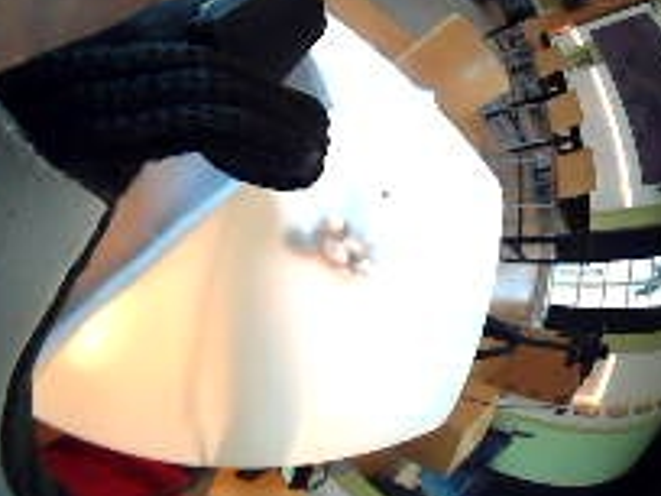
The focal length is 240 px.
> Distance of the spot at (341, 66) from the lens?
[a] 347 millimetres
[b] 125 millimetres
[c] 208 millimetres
[a] 347 millimetres
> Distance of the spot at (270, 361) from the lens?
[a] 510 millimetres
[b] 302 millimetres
[b] 302 millimetres
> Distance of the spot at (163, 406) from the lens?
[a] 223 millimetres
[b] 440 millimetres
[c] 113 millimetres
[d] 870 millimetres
[a] 223 millimetres
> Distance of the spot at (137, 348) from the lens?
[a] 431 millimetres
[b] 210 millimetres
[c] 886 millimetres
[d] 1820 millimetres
[b] 210 millimetres
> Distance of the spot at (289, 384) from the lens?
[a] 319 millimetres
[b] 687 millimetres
[a] 319 millimetres
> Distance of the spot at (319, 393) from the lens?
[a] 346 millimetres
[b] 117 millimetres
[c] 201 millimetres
[a] 346 millimetres
